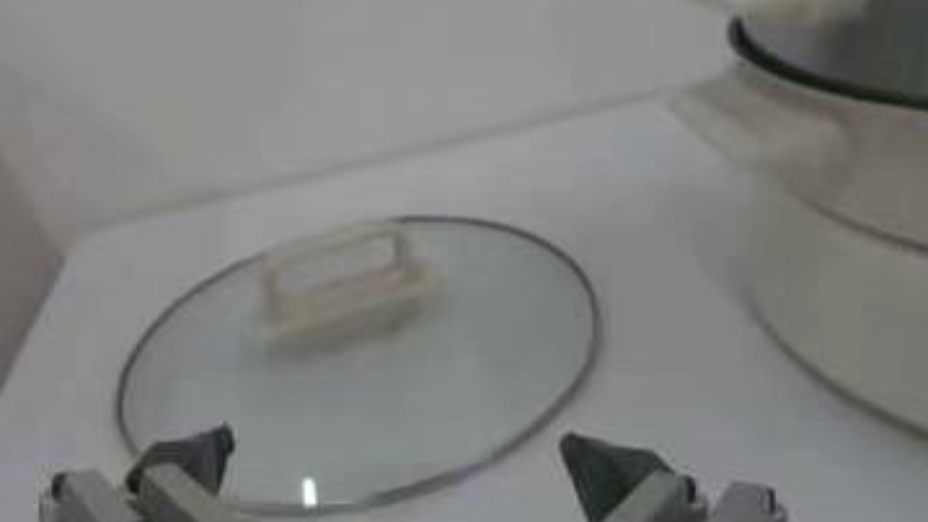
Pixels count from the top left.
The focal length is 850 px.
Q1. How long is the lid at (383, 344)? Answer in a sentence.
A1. It's about 0.270 m long.

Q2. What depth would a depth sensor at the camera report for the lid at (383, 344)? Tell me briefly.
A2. 0.484 m from the camera.

